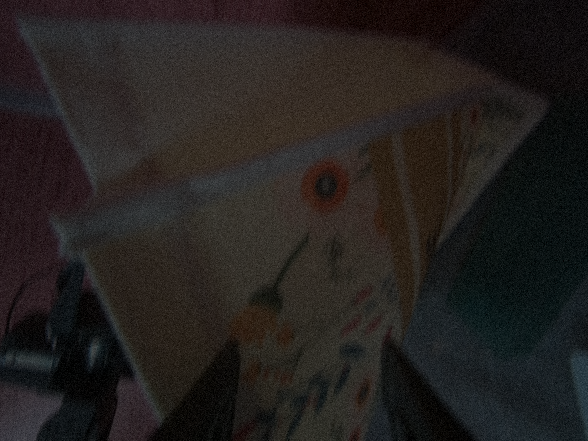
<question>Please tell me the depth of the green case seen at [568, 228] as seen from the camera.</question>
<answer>It's roughly 6.8 inches from the lens.</answer>
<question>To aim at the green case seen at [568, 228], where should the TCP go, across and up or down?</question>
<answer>Approximately 7.2 inches right and 0.1 inches up.</answer>
